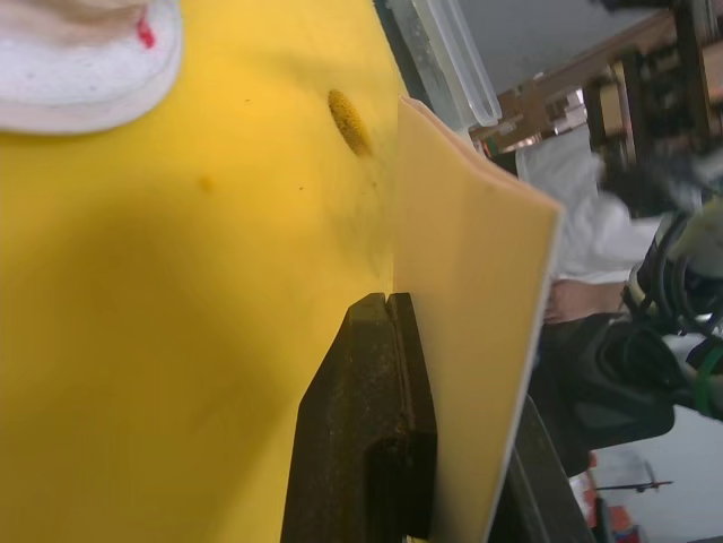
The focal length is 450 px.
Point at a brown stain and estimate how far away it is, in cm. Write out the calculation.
Pixel: (347, 119)
Opposite edges: (332, 89), (365, 155)
Span in pixels = √((365 − 332)² + (155 − 89)²) = 74 px
Actual span ≈ 4.0 cm
Depth = focal length × actual span ÷ span in pixels = 450 × 4.0 ÷ 74 = 24.3 cm
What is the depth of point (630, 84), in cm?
17.3
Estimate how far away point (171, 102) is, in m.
0.141
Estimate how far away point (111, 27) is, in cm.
10.8
